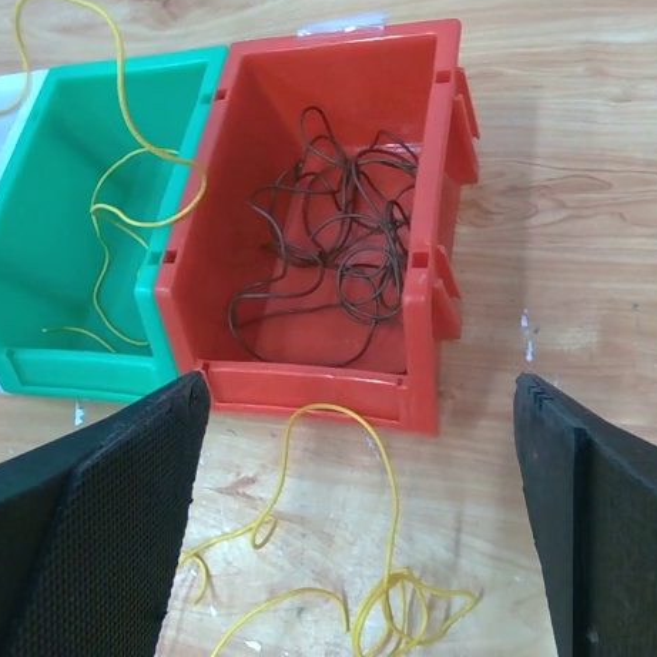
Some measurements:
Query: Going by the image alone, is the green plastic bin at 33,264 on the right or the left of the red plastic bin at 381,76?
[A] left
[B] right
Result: [A]
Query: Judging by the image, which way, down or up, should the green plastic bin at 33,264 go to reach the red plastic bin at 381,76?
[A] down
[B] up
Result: [B]
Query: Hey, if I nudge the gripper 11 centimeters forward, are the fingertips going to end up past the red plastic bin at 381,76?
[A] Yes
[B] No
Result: [B]
